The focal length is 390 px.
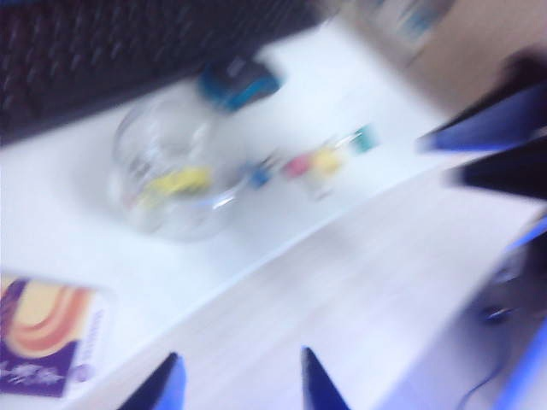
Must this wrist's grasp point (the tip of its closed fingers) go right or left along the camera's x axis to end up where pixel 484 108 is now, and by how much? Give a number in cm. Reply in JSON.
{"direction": "right", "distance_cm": 12.6}

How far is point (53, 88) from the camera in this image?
32.7 cm

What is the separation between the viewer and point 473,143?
234 mm

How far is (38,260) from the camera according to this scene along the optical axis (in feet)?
0.906

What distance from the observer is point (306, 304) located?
0.377 metres

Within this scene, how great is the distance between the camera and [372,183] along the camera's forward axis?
40.3cm

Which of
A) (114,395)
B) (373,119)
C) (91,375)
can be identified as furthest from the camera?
(373,119)

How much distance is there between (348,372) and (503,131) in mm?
243

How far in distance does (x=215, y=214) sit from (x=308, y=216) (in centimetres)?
8.6

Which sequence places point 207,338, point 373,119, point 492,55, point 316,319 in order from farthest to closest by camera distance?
point 492,55 → point 373,119 → point 316,319 → point 207,338

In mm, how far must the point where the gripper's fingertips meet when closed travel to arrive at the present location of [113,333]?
207

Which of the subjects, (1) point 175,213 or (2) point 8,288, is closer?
(2) point 8,288

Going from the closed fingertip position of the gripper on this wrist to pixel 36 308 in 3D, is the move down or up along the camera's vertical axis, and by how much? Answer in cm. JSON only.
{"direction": "down", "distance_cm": 2.9}

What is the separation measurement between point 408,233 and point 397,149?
0.099 metres

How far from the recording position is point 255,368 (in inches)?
13.23

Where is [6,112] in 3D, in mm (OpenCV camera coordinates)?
(-215, -74, 304)

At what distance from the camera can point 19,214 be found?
28.9cm

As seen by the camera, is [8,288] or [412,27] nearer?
[8,288]

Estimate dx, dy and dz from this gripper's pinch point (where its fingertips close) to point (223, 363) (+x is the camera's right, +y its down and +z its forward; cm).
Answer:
(-3.9, 9.6, 23.6)

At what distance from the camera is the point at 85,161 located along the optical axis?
32.5cm

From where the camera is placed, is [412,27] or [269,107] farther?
[412,27]

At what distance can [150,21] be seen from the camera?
0.395 meters

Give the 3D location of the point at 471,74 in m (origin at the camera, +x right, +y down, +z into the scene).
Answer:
(0.277, -0.191, 0.568)

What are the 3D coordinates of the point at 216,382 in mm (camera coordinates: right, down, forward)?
(-53, 146, 323)

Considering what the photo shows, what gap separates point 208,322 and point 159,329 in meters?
0.073

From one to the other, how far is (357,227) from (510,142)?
0.719 ft

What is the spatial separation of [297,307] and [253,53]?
266 millimetres
